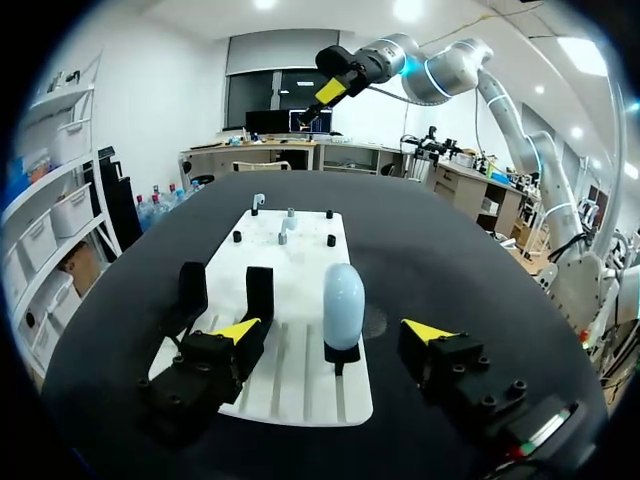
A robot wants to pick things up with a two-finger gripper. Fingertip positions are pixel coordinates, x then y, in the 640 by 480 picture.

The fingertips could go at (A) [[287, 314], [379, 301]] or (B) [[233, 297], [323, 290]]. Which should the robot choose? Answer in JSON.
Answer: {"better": "A", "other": "finger_hits_object"}

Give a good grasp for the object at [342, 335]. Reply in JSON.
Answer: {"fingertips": [[303, 322], [374, 321]]}

